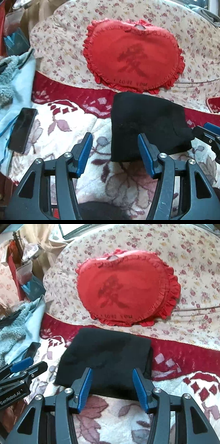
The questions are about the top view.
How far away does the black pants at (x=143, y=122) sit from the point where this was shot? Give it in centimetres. Around 20.3 centimetres.
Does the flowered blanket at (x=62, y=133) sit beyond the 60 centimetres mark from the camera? no
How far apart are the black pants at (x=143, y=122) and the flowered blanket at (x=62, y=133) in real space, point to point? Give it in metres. Roughly 0.199 metres.
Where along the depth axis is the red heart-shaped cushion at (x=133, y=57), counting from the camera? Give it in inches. 13.2 inches from the camera.
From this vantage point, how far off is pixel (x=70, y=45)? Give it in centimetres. The camera is 45.2 centimetres from pixel (x=70, y=45).
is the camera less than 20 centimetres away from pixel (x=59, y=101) no
